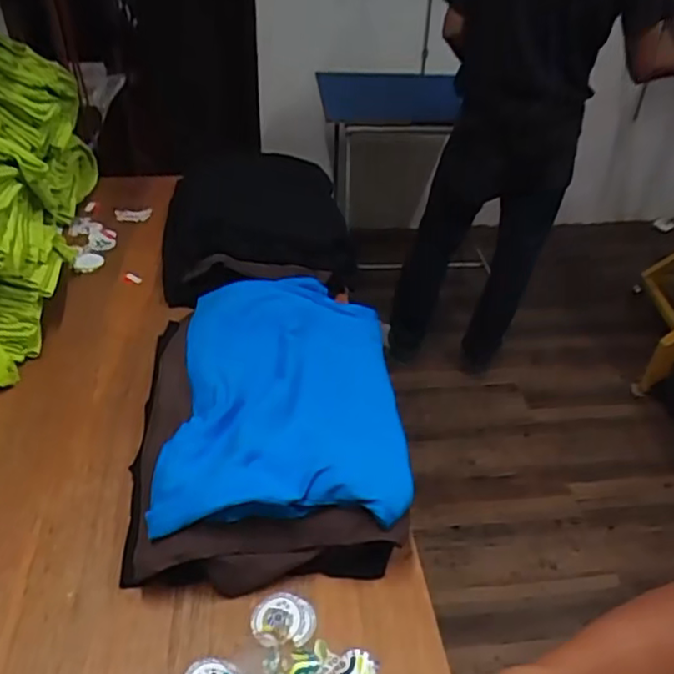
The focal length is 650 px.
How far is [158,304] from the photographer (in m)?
1.219

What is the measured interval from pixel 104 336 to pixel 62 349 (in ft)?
0.246

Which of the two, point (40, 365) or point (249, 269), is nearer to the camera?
point (40, 365)

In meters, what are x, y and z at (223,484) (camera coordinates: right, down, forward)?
(-0.131, 0.170, 0.750)

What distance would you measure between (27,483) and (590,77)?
88.60 inches

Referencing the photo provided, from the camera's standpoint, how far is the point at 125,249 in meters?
1.364

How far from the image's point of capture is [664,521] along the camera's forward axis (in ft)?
6.315

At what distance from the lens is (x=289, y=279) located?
1.159 meters

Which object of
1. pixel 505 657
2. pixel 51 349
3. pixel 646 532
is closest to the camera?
pixel 51 349

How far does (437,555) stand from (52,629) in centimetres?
120.4

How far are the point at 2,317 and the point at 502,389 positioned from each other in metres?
1.734

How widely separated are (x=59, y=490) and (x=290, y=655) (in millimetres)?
394

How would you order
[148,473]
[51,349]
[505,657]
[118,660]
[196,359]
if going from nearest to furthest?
[118,660] < [148,473] < [196,359] < [51,349] < [505,657]

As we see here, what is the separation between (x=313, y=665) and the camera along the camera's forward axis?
27.74 inches

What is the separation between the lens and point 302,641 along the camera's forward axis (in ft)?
2.379

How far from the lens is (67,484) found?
2.929 ft

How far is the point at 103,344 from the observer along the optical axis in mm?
1138

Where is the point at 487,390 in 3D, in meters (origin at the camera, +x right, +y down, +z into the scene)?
(0.535, 0.191, 2.312)

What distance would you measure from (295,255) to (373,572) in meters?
0.726

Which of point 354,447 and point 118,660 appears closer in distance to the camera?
point 118,660

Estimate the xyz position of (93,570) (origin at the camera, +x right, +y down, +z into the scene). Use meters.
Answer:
(-0.291, 0.279, 0.777)

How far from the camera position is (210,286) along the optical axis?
1.200 m

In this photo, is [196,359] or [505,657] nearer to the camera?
[196,359]
